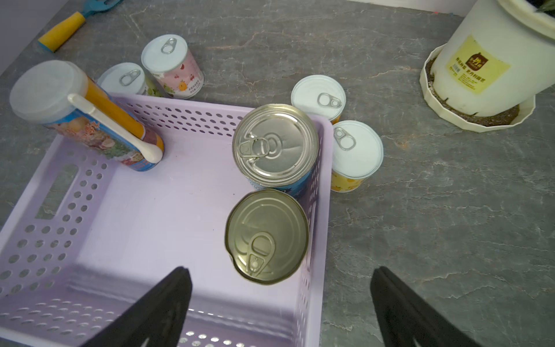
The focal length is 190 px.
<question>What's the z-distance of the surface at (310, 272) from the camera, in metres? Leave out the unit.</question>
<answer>0.184</answer>
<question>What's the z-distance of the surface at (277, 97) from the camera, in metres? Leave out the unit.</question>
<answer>0.346</answer>
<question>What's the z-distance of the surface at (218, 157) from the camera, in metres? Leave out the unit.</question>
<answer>0.309</answer>
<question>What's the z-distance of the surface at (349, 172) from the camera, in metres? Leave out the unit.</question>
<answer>0.233</answer>
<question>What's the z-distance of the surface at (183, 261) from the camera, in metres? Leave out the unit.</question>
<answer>0.264</answer>
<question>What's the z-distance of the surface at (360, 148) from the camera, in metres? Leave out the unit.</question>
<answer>0.243</answer>
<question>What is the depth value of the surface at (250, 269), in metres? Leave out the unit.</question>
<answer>0.158</answer>
